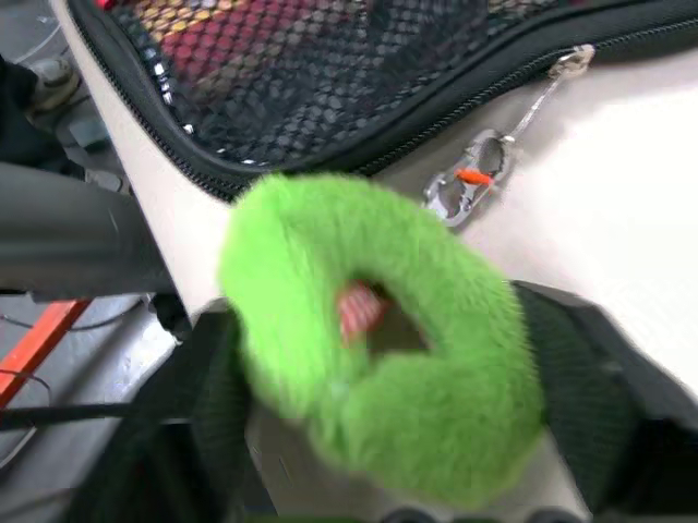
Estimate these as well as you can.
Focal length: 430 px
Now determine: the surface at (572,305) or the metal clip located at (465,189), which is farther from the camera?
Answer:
metal clip located at (465,189)
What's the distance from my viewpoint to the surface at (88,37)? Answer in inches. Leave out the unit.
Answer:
5.4
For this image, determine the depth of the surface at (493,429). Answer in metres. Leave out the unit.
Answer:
0.077
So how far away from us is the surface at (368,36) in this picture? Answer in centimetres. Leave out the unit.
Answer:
12.6
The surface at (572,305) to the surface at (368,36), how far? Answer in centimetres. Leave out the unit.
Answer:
9.6
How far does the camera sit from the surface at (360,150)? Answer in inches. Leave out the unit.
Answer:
4.4
